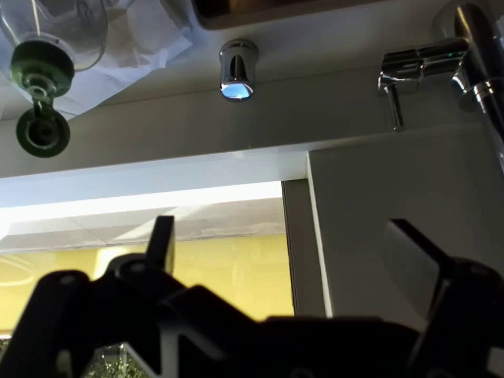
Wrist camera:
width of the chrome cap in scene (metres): 0.040
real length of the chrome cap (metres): 0.071
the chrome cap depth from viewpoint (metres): 0.439
